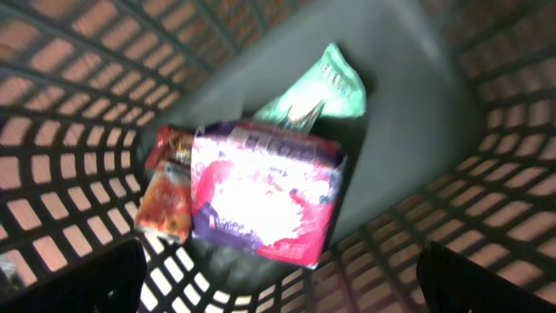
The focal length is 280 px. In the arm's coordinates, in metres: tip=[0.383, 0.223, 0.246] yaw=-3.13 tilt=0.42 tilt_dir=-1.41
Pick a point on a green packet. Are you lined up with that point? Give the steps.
Green packet: at (325, 94)
Spot straight below the gripper: (290, 190)
Error right in the image ≈ 0.031 m
Error up in the image ≈ 0.087 m
Image right, in the arm's axes = (cos(yaw), sin(yaw)) = (cos(-3.13), sin(-3.13)) = (-1.000, -0.012)
Image up, in the arm's axes = (-sin(yaw), cos(yaw)) = (0.012, -1.000)
Move = error right × image right + error up × image up = 0.031 × (-1.000, -0.012) + 0.087 × (0.012, -1.000) = (-0.030, -0.087) m
Target = tip + move = (0.383, 0.223) + (-0.030, -0.087) = (0.353, 0.136) m
Length of the move = √((-0.030)² + (-0.087)²) = 0.092 m
Lined up (within 0.02 m)? 0.092 ≥ 0.02, so no
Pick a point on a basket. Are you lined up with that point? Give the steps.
Basket: at (120, 66)
Spot straight below the gripper: (290, 190)
Error right in the image ≈ -0.128 m
Error up in the image ≈ 0.096 m
Image right, in the arm's axes = (cos(yaw), sin(yaw)) = (cos(-3.13), sin(-3.13)) = (-1.000, -0.012)
Image up, in the arm's axes = (-sin(yaw), cos(yaw)) = (0.012, -1.000)
Move = error right × image right + error up × image up = -0.128 × (-1.000, -0.012) + 0.096 × (0.012, -1.000) = (0.129, -0.094) m
Target = tip + move = (0.383, 0.223) + (0.129, -0.094) = (0.512, 0.129) m
Length of the move = √(0.129² + (-0.094)²) = 0.160 m
Lined up (within 0.02 m)? 0.160 ≥ 0.02, so no
